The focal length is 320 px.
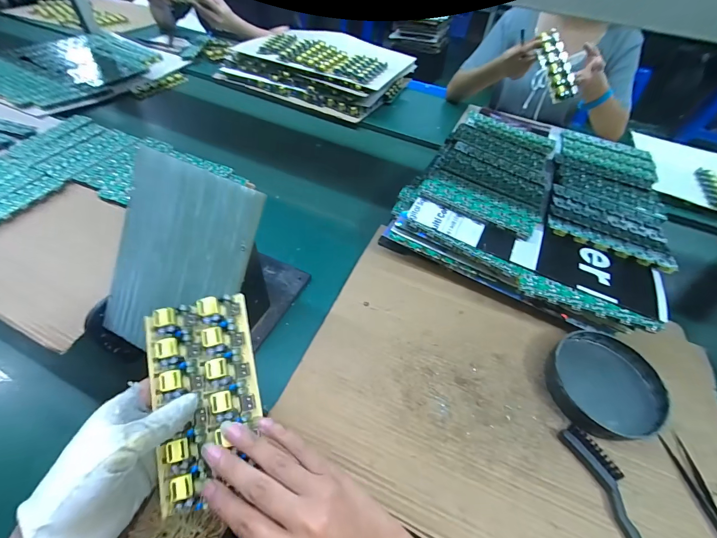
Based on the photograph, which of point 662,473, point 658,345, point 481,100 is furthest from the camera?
point 481,100

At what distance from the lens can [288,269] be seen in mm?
527

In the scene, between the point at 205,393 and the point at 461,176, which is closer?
the point at 205,393

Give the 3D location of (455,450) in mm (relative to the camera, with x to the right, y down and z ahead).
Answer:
(112, 211, 374)

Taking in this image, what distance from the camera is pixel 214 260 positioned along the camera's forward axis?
0.378m

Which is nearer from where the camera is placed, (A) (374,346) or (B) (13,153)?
(A) (374,346)

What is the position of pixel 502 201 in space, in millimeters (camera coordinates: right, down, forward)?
(232, -109, 522)

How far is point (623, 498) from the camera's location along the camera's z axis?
0.355 m

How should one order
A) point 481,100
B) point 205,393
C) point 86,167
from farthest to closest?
1. point 481,100
2. point 86,167
3. point 205,393

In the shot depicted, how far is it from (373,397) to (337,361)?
0.065 meters

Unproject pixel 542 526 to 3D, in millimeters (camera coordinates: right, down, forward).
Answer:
(189, 266, 333)

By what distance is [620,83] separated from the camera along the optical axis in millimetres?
883

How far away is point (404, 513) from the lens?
0.339m

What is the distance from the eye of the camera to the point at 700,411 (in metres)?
0.415

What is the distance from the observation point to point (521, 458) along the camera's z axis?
37.8 cm

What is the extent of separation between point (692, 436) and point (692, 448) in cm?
1.6

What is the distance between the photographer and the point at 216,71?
3.463 feet

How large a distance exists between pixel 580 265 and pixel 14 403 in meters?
1.832

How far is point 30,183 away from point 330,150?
60.1 centimetres

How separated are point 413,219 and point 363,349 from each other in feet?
0.680

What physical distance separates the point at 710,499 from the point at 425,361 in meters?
0.331

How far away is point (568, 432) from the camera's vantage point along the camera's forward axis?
387 millimetres

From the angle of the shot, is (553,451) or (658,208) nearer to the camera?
(553,451)
